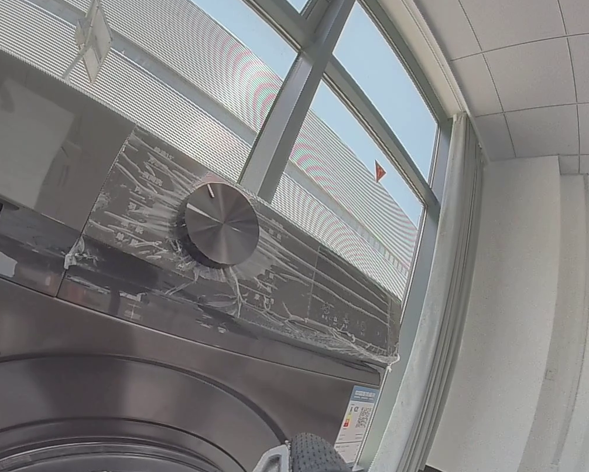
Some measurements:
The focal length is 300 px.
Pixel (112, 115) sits 17.5 centimetres from the camera.
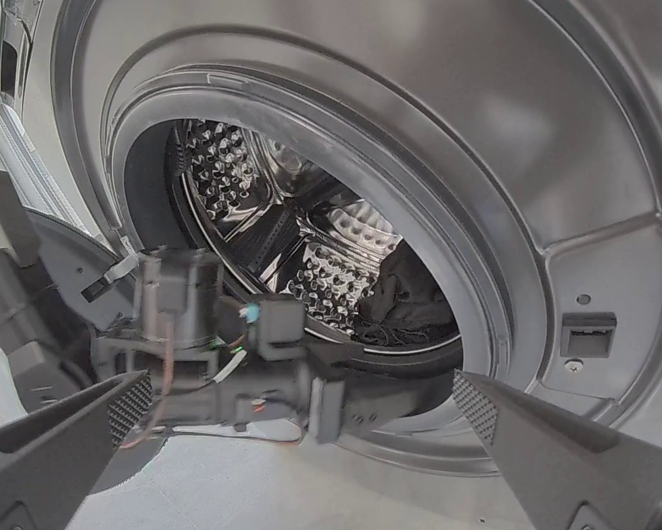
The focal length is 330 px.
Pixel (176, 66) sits 11.9 centimetres from the camera.
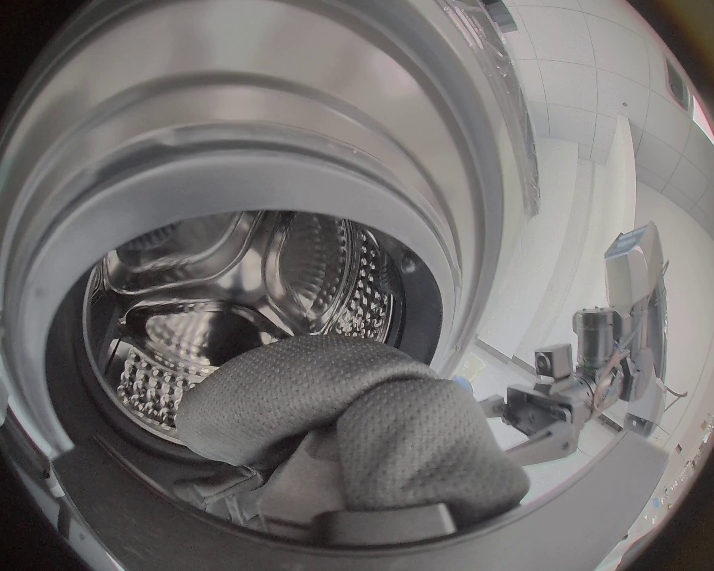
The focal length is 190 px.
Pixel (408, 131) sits 6.6 centimetres from the camera.
